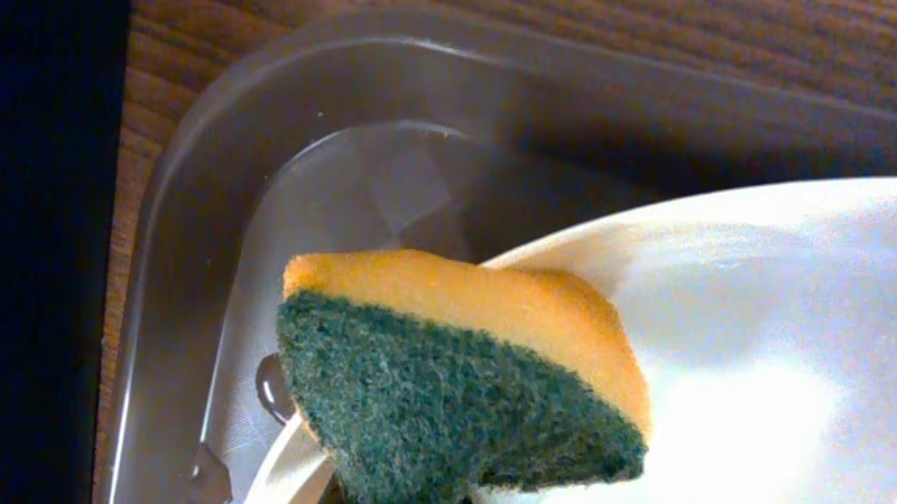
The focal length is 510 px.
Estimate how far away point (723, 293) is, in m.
0.077
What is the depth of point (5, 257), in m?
0.091
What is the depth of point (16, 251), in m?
0.093
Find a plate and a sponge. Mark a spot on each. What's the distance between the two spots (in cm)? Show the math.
Plate: at (745, 274), depth ≈ 7.6 cm
Sponge: at (467, 383), depth ≈ 6.2 cm
Difference across the image ≈ 4.6 cm
Depth difference = 7.6 - 6.2 = 1.4 cm
Total distance = √(difference across the image² + depth difference²) = √(4.6² + 1.4²) = 4.8 cm
